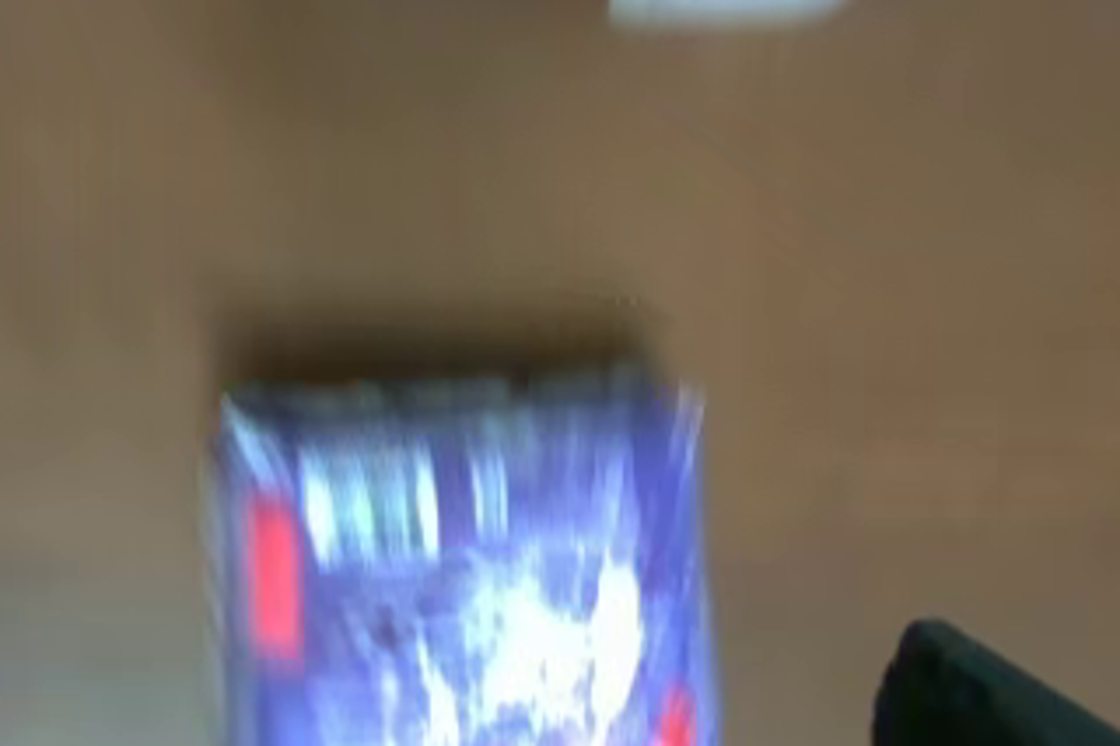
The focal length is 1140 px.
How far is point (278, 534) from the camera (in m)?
0.287
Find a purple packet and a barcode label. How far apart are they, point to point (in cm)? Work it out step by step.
Purple packet: pixel (460, 523), depth ≈ 29.0 cm
Barcode label: pixel (365, 488), depth ≈ 28.9 cm
Gap in the image plane ≈ 2.6 cm
Depth gap = 29.0 - 28.9 = 0.1 cm
Total distance = sqrt(gap in the image plane^2 + depth gap^2) = sqrt(2.6^2 + 0.1^2) = 2.6 cm
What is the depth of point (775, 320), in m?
0.371
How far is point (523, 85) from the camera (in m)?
0.364
